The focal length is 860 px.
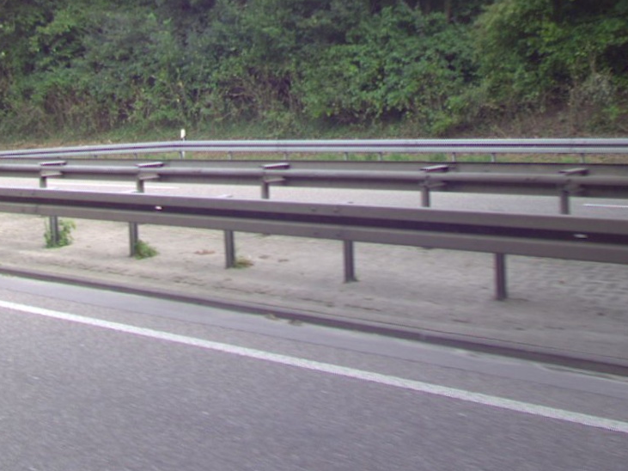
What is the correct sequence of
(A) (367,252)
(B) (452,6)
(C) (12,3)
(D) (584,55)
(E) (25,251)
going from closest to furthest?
(A) (367,252) → (E) (25,251) → (D) (584,55) → (B) (452,6) → (C) (12,3)

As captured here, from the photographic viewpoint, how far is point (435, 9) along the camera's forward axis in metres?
28.5

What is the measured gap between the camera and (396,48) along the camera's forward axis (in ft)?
86.1

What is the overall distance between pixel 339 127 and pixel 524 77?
6.06 meters

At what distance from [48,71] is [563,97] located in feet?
69.7

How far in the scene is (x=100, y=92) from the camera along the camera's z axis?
32607mm

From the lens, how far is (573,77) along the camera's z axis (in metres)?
25.7

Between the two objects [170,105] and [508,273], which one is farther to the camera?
[170,105]

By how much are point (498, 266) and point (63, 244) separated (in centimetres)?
484

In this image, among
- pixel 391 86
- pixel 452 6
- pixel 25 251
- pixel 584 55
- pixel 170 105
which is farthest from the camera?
pixel 170 105

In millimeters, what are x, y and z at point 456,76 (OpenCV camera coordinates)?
(4150, -4559, 25827)

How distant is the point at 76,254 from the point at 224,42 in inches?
866

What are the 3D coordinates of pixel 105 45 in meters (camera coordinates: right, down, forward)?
(-8.80, -7.71, 34.86)

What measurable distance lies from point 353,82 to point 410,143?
17.8ft

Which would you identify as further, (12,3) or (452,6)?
(12,3)

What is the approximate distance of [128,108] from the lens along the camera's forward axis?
33447 mm

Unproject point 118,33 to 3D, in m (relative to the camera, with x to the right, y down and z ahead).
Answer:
(-7.88, -7.88, 33.31)

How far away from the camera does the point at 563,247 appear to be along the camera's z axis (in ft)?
20.4

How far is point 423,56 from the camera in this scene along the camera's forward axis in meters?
26.2

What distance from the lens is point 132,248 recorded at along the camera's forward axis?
8.98m

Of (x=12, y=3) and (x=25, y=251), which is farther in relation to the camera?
(x=12, y=3)

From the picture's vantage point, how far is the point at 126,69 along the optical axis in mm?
32153

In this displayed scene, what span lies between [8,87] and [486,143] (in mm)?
23720
